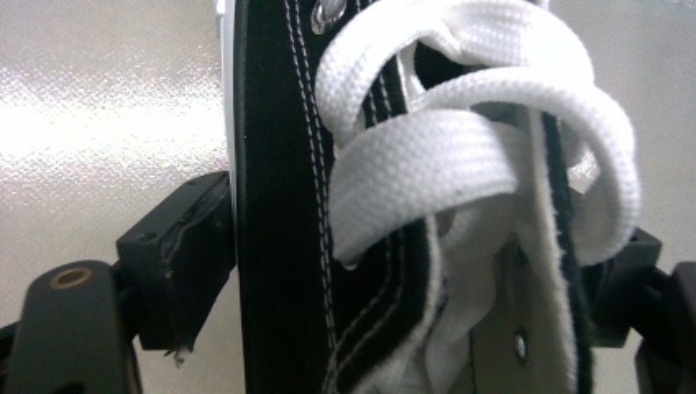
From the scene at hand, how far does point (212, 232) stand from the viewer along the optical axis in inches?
3.36

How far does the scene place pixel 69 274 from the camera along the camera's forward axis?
0.068 meters

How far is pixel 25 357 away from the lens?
0.170 feet

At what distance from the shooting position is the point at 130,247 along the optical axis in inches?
2.74

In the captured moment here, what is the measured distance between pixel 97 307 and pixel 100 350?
0.010 metres

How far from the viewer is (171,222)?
0.076m

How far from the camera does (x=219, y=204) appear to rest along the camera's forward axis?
8.8cm

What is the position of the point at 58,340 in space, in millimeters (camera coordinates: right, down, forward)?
(-44, 22, 54)

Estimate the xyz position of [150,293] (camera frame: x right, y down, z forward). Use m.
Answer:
(-0.040, 0.019, 0.071)

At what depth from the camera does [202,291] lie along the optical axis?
3.24 inches

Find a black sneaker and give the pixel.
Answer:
(386,204)

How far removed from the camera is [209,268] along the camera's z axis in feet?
0.277
